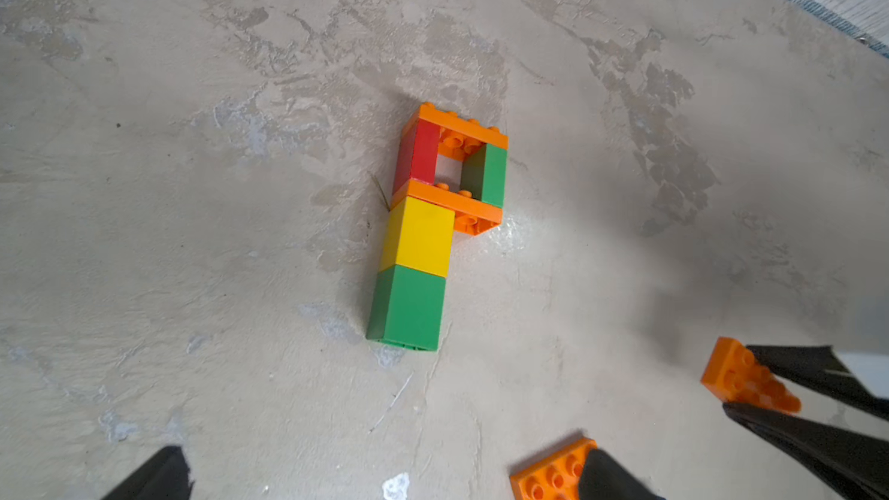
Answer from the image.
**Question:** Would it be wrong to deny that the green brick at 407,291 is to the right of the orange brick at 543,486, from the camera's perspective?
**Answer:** no

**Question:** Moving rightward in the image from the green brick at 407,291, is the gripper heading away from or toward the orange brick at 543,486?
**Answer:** toward

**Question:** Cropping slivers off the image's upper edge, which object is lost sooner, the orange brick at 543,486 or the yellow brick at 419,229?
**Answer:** the yellow brick

